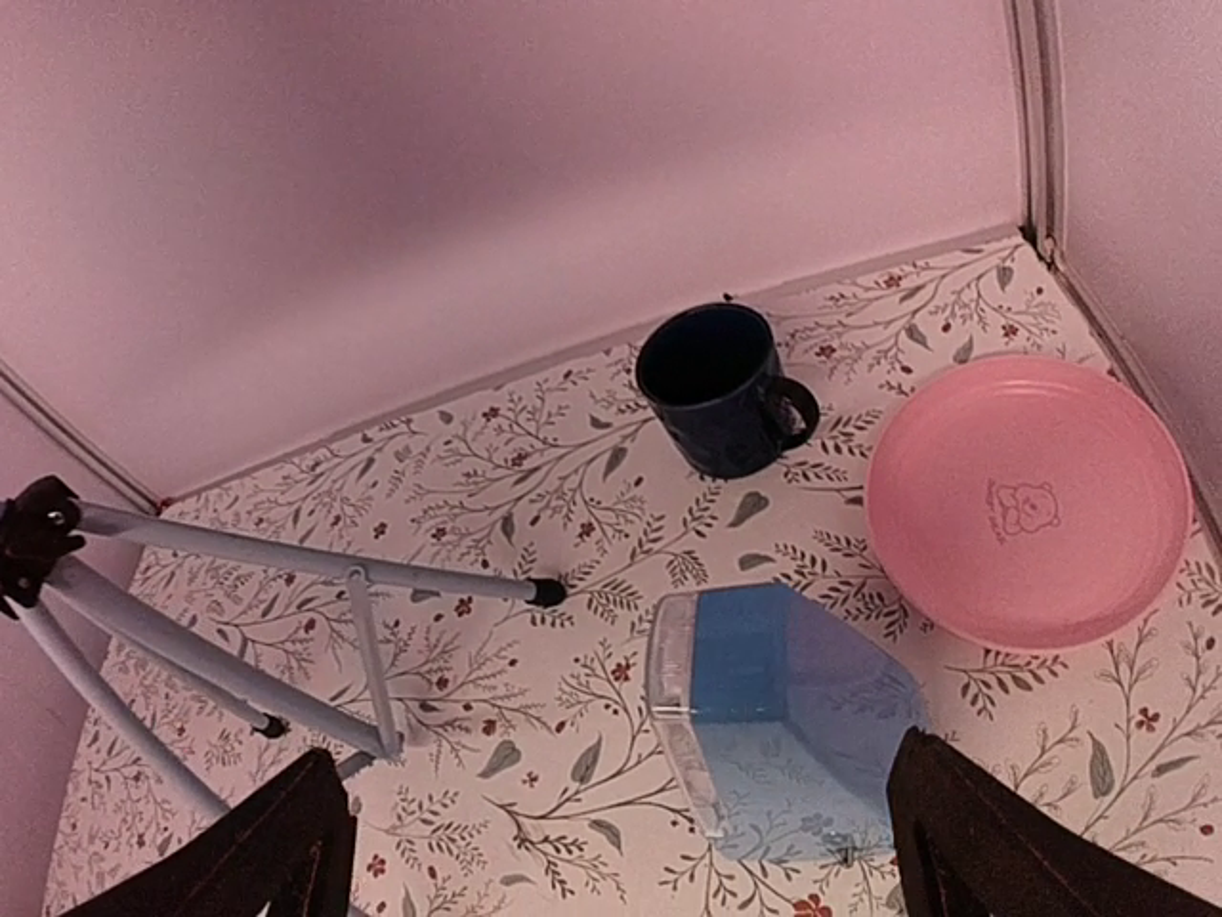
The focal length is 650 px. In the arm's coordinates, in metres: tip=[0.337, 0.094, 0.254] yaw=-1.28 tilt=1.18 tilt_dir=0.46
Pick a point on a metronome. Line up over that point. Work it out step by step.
Metronome: at (783, 736)
Where the gripper would land: (817, 858)
Offset right in the image ≈ 0.016 m (measured in the arm's xy plane; from this camera angle, the point appears left of the landing spot)
Offset up in the image ≈ 0.023 m
Image right, in the arm's axes = (cos(yaw), sin(yaw)) = (cos(-1.28), sin(-1.28)) = (0.287, -0.958)
Image up, in the arm's axes = (-sin(yaw), cos(yaw)) = (0.958, 0.287)
Move = offset right · image right + offset up · image up = 0.016 · (0.287, -0.958) + 0.023 · (0.958, 0.287) = (0.027, -0.009) m
New position = tip + move = (0.337, 0.094) + (0.027, -0.009) = (0.364, 0.085) m
Length of the move = √(0.027² + (-0.009)²) = 0.028 m
Lined up already (within 0.02 m)? 0.028 ≥ 0.02, so no
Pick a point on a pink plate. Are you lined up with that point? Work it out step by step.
Pink plate: at (1026, 499)
Where the gripper would land: (817, 858)
Offset right in the image ≈ 0.158 m
Offset up in the image ≈ 0.170 m
Image right, in the arm's axes = (cos(yaw), sin(yaw)) = (cos(-1.28), sin(-1.28)) = (0.287, -0.958)
Image up, in the arm's axes = (-sin(yaw), cos(yaw)) = (0.958, 0.287)
Move = offset right · image right + offset up · image up = 0.158 · (0.287, -0.958) + 0.170 · (0.958, 0.287) = (0.208, -0.103) m
New position = tip + move = (0.337, 0.094) + (0.208, -0.103) = (0.545, -0.009) m
Length of the move = √(0.208² + (-0.103)²) = 0.232 m
Lined up (within 0.02 m)? 0.232 ≥ 0.02, so no
